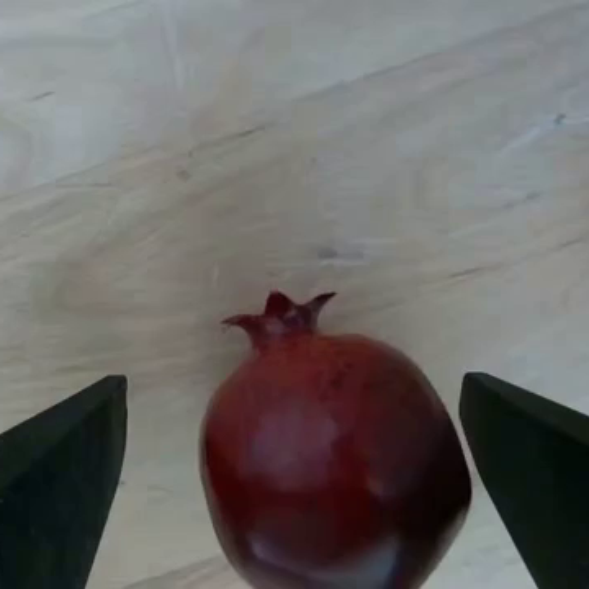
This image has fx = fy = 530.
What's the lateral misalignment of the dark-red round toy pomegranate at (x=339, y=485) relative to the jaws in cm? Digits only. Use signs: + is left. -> -0.5
